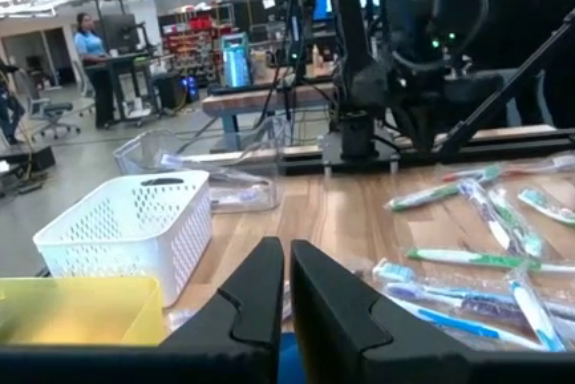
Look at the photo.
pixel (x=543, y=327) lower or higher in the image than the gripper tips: Lower.
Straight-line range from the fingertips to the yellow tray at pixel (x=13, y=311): 15.9 inches.
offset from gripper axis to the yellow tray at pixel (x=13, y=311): Left 9.4 inches, then down 7.8 inches.
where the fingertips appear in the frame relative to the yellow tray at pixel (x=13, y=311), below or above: Above.
